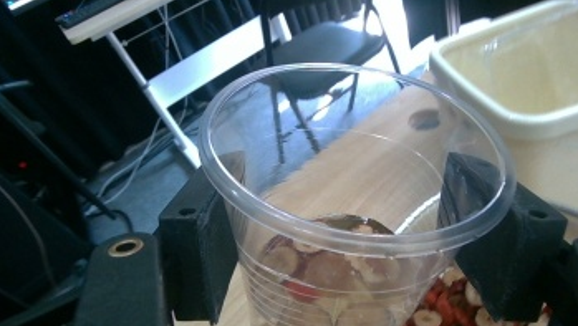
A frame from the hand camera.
I want to know how far the spot at [7, 220] is from the camera. In mm, please.
=> Approximately 1124 mm
What's the depth of the spot at [497, 290] in this frame? In mm, please.
=> Approximately 78 mm
Would you say the white tub seen at [558, 76] is behind the spot at [341, 240], depth-wise, from the camera's view? Yes or no?
=> Yes
Is the separation between the spot at [25, 57] and the camera under 2600 mm? Yes or no?
=> Yes
From where the camera is, is the spot at [368, 25] the more distant one compared to the spot at [62, 119]? Yes or no?
=> No
